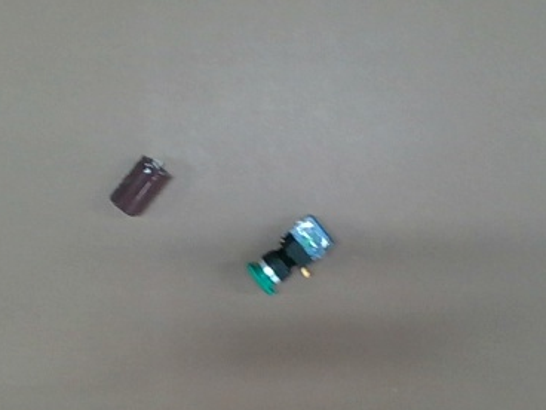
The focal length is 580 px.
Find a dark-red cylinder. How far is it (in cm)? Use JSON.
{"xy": [141, 186], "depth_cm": 52.6}
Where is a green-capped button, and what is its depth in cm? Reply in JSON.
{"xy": [288, 262], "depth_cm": 52.5}
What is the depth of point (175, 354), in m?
0.568
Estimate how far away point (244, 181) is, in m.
0.537
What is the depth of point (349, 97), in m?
0.519
